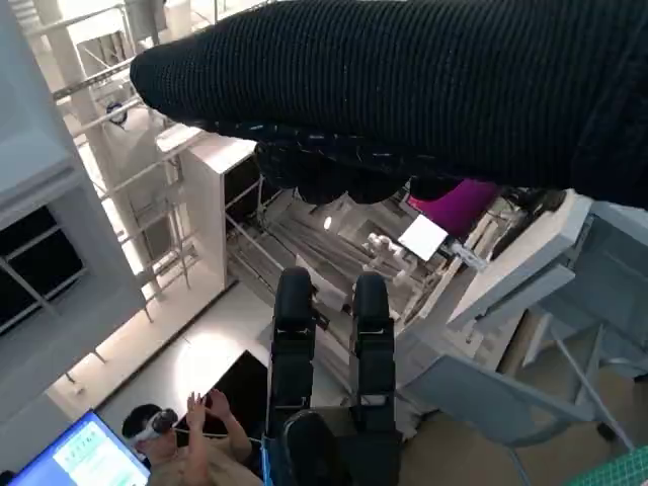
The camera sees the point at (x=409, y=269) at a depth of 3.62 m.
